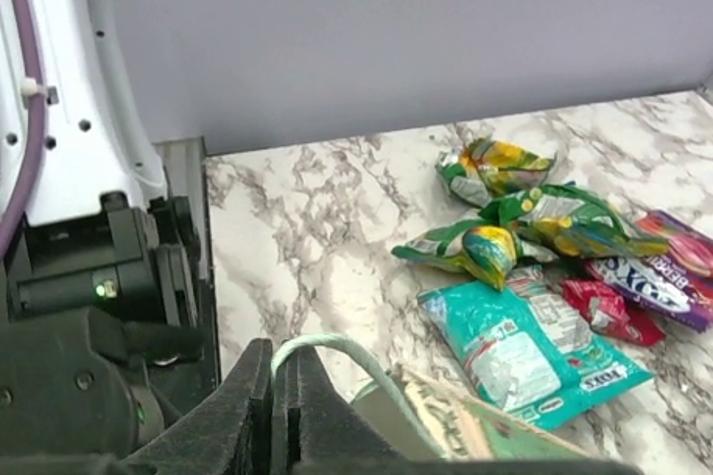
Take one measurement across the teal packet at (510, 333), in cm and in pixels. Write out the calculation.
Actual span: about 15.2 cm
Edge pixels: (460, 285), (589, 409)
Apparent span = sqrt((589 - 460)^2 + (409 - 285)^2) = 179 px
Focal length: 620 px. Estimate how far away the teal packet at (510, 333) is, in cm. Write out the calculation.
Depth = focal length * actual span / apparent span = 620 * 15.2 / 179 = 52.6 cm
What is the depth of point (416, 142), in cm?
81.7
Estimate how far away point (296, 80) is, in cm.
80.4
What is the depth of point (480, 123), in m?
0.84
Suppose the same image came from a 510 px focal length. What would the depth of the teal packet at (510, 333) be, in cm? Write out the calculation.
Depth = focal length * actual span / apparent span = 510 * 15.2 / 179 = 43.3 cm
